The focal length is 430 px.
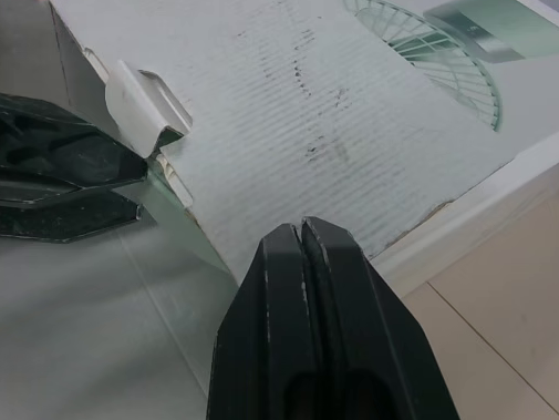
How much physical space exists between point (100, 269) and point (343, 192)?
0.120 metres

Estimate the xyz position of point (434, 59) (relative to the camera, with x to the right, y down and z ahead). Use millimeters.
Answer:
(64, -63, 179)

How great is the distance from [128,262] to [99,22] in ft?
0.323

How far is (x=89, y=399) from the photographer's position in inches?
6.06

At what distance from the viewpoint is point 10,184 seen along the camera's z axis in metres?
0.097

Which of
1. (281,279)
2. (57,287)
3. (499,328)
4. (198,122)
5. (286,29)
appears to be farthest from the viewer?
(499,328)

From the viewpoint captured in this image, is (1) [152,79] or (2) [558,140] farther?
(2) [558,140]

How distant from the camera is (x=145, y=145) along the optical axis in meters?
0.116

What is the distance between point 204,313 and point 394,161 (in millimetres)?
105

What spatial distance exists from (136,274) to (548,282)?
8.41 inches

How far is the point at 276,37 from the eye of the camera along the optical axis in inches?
5.66

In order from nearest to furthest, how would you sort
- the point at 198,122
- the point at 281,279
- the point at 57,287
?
the point at 281,279 < the point at 198,122 < the point at 57,287

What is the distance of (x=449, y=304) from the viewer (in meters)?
0.215

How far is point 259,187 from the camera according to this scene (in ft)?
0.370

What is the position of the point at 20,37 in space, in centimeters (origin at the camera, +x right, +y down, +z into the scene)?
(-10.5, -7.0, 16.9)

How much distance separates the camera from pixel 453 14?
0.698 ft

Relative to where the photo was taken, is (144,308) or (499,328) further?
(499,328)

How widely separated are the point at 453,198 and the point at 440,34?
0.363 feet

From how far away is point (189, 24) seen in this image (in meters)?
0.143

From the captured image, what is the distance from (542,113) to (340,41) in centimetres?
9.0

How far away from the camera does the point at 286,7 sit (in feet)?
0.501

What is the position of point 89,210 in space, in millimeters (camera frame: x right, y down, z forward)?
(-67, 0, 150)

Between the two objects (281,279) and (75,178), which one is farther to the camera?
(75,178)
